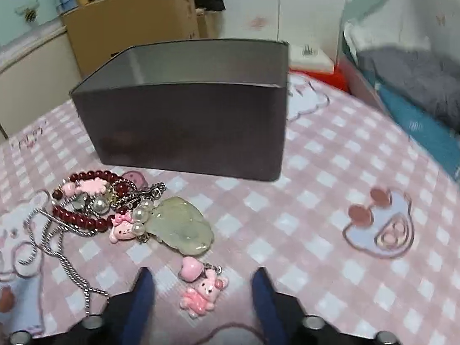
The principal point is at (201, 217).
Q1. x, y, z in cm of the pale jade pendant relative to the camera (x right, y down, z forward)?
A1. (-1.4, 0.7, 14.5)

